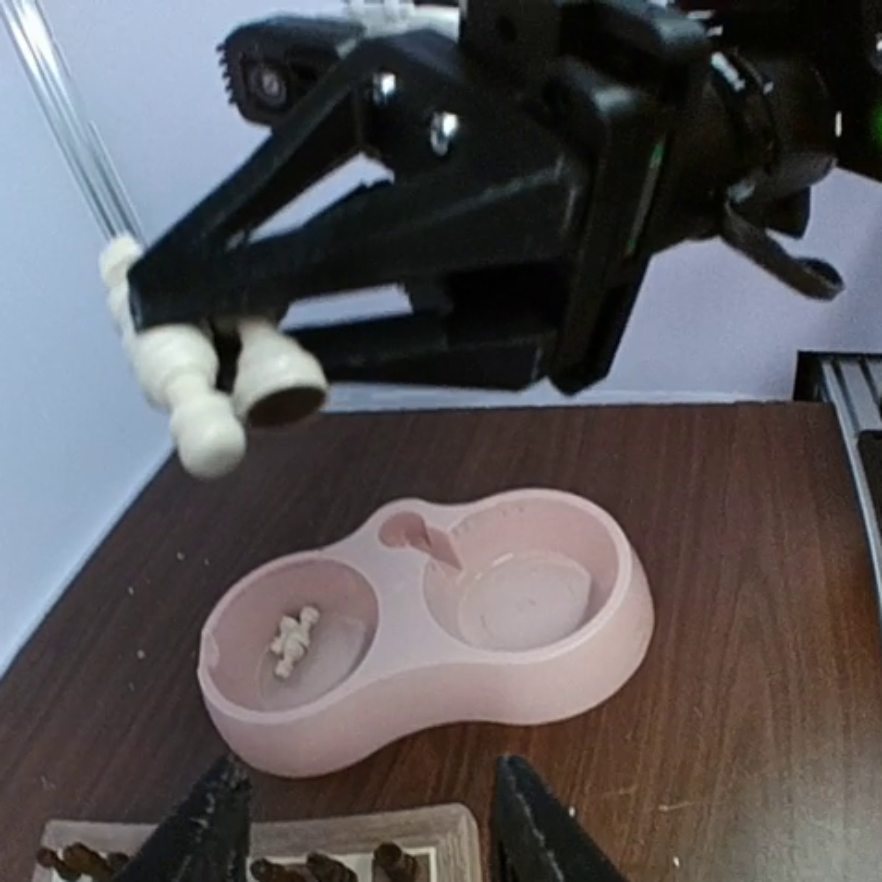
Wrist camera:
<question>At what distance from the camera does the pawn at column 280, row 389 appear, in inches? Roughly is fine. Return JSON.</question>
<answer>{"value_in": 4}</answer>
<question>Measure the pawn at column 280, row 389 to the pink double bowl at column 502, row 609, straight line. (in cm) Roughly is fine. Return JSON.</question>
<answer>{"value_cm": 33}</answer>
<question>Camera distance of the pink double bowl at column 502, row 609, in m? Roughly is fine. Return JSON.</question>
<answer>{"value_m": 0.40}</answer>
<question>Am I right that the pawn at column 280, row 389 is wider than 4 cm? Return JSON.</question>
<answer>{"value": false}</answer>
